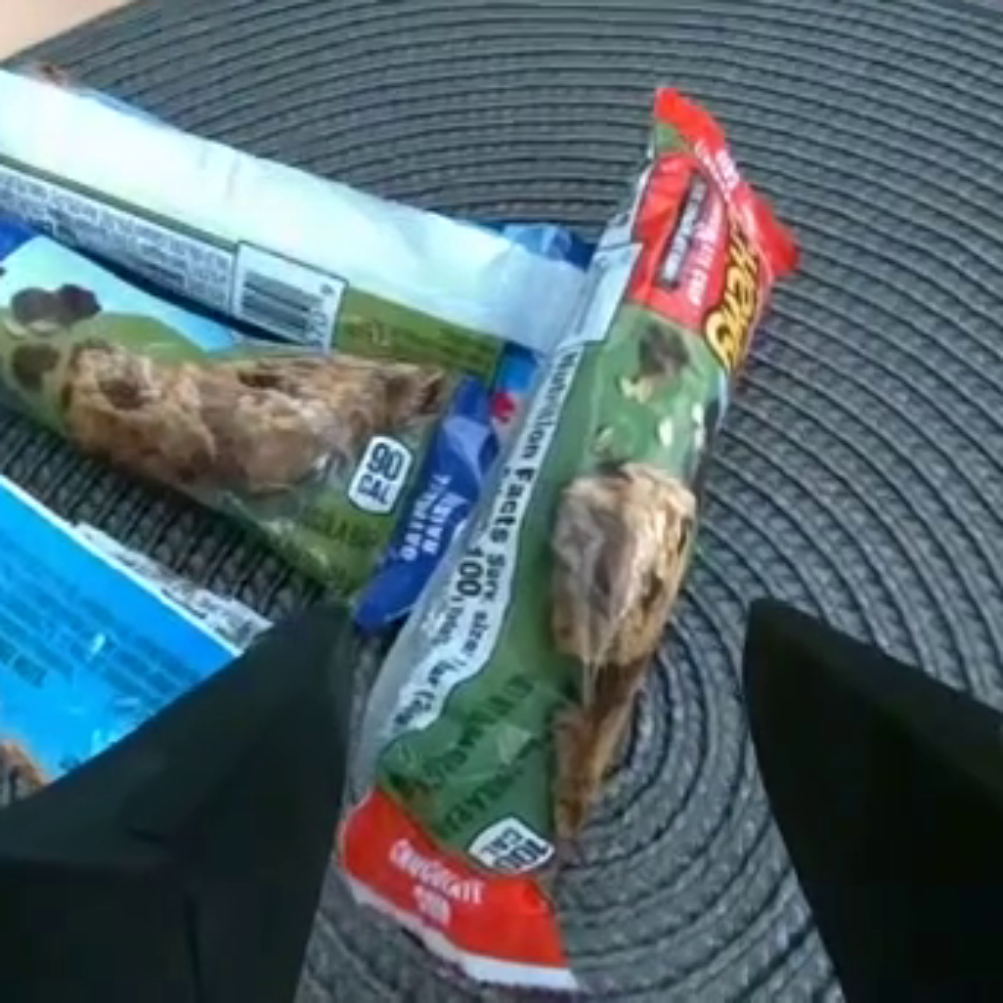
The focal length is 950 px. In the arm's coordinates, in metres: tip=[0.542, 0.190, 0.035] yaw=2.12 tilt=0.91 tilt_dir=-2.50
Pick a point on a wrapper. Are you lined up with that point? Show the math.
Wrapper: pixel (497, 714)
Where the gripper would land if it went straight down: (550, 654)
Offset right in the picture ≈ -0.006 m
Offset up in the picture ≈ -0.007 m
Picture right, in the arm's axes = (cos(yaw), sin(yaw)) = (cos(2.12), sin(2.12)) = (-0.522, 0.853)
Picture up, in the arm's axes = (-sin(yaw), cos(yaw)) = (-0.853, -0.522)
Move = offset right · picture right + offset up · picture up = -0.006 · (-0.522, 0.853) + (-0.007) · (-0.853, -0.522) = (0.009, -0.001) m
Goal = tip + move = (0.542, 0.190) + (0.009, -0.001) = (0.551, 0.189) m
Distance to move = √(0.009² + (-0.001)²) = 0.009 m
Lined up (within 0.02 m)? 0.009 < 0.02, so yes
